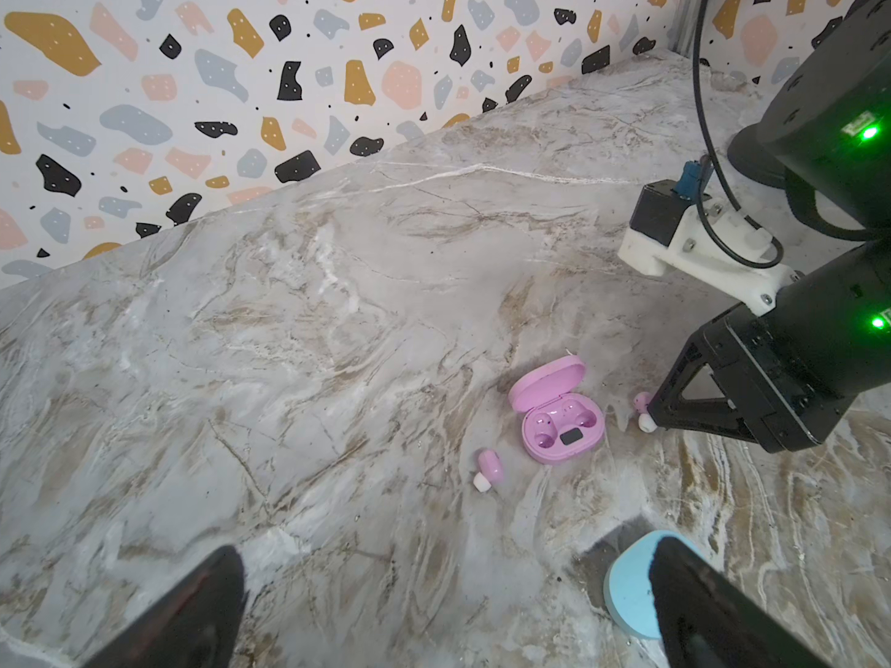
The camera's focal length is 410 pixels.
How far should the fingers shift up or down, in the wrist frame, to be in line with the closed light blue case at (628, 583)?
A: 128 mm down
B: 128 mm up
A
How much does the wrist need to advance for the fingertips to be even with the closed light blue case at (628, 583)?
A: 237 mm
B: 140 mm
C: 83 mm
C
how far left or right do the fingers have to go to be in line with the closed light blue case at (628, 583)
A: 103 mm to the left
B: 103 mm to the right
B
